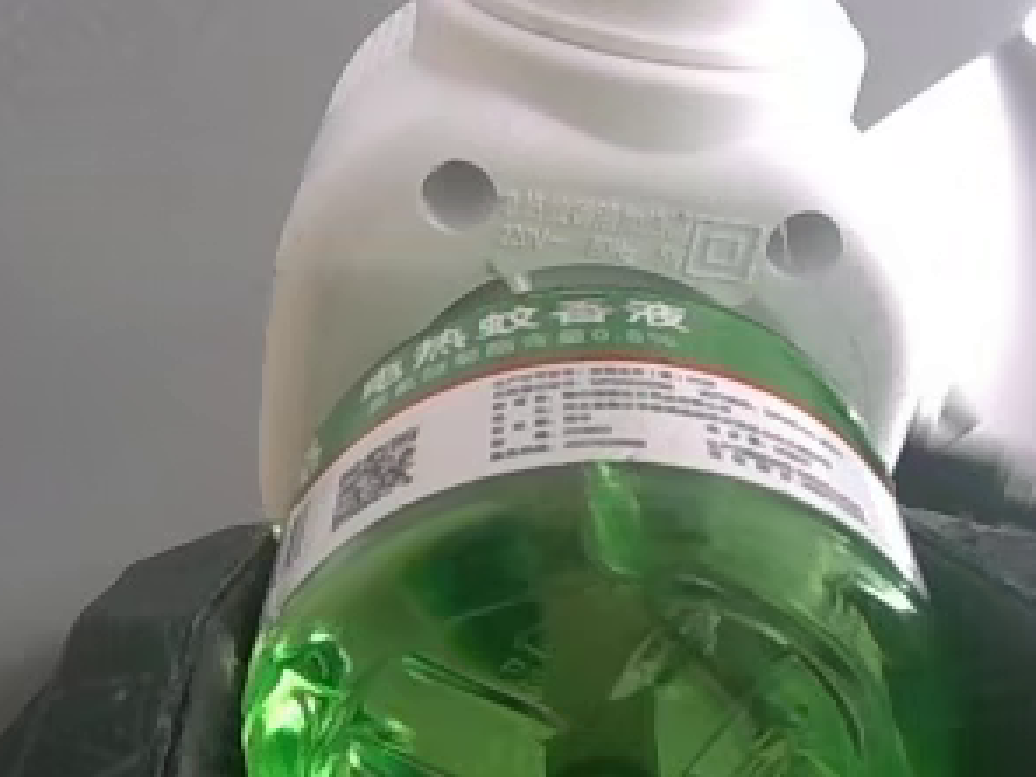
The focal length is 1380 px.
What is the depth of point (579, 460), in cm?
7.4
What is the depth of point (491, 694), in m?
0.082
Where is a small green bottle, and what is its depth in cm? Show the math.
Location: (600, 712)
Edge pixels: (251, 680), (927, 619)
Size in pixels = sqrt((927 - 251)^2 + (680 - 619)^2) = 679 px
Actual size ≈ 3.9 cm
Depth = focal length * actual size / size in pixels = 1380 * 3.9 / 679 = 7.9 cm
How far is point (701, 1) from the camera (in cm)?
9.2
